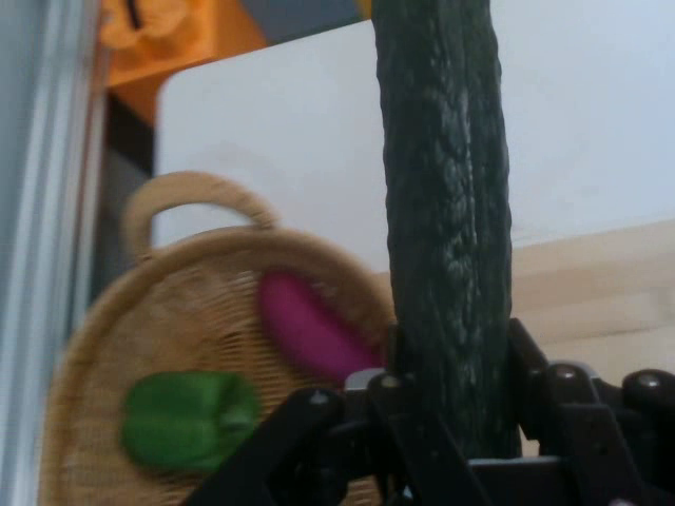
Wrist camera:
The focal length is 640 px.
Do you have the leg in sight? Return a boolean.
False
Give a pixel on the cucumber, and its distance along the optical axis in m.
[445, 210], 0.153m
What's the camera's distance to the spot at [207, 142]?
0.551m
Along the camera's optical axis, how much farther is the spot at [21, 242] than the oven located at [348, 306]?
The camera can't see the oven from here.
